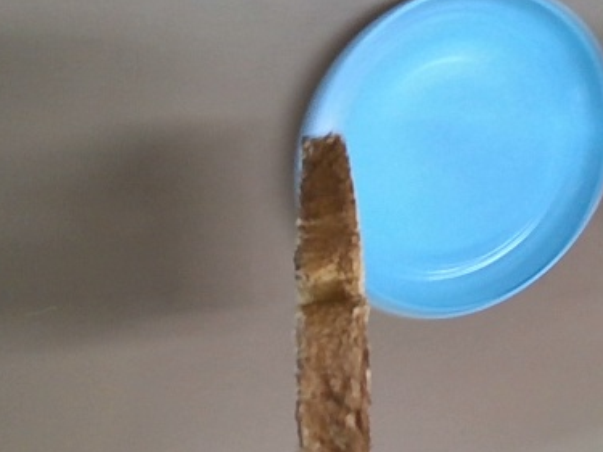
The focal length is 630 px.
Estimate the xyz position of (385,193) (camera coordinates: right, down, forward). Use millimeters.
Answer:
(51, -19, 371)

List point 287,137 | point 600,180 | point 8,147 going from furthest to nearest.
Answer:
point 600,180, point 287,137, point 8,147

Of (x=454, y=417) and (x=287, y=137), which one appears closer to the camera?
(x=287, y=137)

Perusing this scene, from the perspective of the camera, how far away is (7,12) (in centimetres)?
30.5

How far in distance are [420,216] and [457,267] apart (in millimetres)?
46

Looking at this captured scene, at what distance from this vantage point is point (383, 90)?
13.67 inches

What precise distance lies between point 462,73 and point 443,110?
23 millimetres

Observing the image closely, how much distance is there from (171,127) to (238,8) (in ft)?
0.229

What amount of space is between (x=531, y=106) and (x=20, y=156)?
0.933 feet

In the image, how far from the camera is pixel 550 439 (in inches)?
19.63

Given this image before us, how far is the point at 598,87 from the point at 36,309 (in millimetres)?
346

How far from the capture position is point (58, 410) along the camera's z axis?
0.382m

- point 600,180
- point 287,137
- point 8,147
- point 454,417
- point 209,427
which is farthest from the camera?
point 454,417

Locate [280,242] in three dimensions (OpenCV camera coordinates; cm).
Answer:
(-1.1, 1.0, 37.6)

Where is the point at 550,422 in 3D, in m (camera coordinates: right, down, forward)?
(0.208, 0.164, 0.491)

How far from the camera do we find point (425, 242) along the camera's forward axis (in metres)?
0.390

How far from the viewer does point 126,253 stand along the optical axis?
1.173 ft

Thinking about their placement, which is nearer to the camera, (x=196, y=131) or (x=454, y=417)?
(x=196, y=131)

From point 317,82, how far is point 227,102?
5.0cm

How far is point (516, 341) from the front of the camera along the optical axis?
45.0 centimetres

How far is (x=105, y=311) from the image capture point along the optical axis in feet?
1.204

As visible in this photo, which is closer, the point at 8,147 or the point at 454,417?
the point at 8,147

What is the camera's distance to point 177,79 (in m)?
0.331
